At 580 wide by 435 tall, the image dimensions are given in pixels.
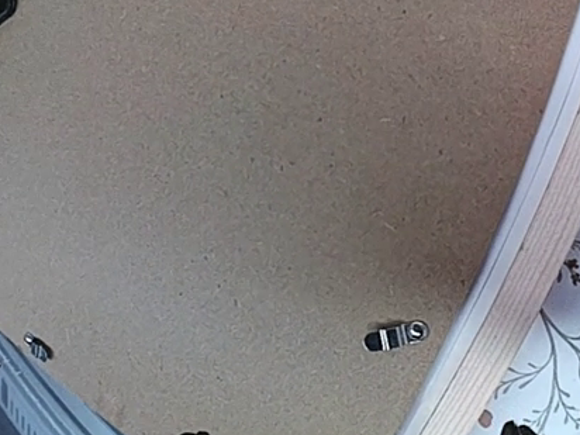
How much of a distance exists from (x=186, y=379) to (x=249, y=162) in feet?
0.319

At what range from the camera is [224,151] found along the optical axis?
0.610 ft

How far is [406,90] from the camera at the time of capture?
160mm

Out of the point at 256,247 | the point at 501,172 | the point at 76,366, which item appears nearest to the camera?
the point at 501,172

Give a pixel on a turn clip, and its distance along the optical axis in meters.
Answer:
[396, 335], 0.166 meters

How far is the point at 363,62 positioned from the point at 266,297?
0.312ft

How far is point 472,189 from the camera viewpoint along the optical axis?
0.502ft

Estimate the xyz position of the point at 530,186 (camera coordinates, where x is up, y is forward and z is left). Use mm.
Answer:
(10, 144, -79)

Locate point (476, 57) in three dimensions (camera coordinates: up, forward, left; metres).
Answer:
(0.056, 0.150, -0.063)

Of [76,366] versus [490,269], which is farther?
[76,366]

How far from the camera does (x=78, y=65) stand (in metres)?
0.211

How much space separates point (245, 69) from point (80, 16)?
3.97 inches

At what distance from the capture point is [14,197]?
0.756ft

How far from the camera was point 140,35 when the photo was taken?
0.198 m

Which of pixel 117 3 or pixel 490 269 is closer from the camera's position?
pixel 490 269

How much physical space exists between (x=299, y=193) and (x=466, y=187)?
0.060m

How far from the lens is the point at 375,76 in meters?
0.164

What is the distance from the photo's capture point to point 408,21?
0.518 feet
